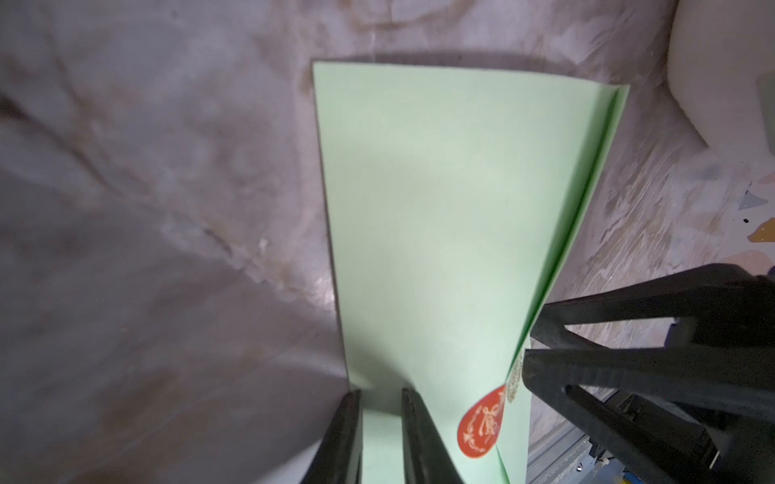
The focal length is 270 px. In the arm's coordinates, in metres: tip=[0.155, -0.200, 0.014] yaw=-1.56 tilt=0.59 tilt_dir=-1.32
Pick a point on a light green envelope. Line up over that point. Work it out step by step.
Light green envelope: at (464, 157)
Spot straight below the gripper: (383, 403)
Gap right in the picture ≈ 0.026 m
Gap up in the picture ≈ 0.076 m
Picture right, in the arm's axes = (cos(yaw), sin(yaw)) = (cos(-1.56), sin(-1.56)) = (0.011, -1.000)
Picture up, in the arm's axes = (-sin(yaw), cos(yaw)) = (1.000, 0.011)
Move = gap right · picture right + gap up · picture up = 0.026 · (0.011, -1.000) + 0.076 · (1.000, 0.011) = (0.076, -0.025) m
Goal = tip + move = (0.155, -0.200) + (0.076, -0.025) = (0.231, -0.225) m
Length of the move = √(0.076² + (-0.025)²) = 0.080 m
Lined up before moving (within 0.02 m)? 0.080 ≥ 0.02, so no
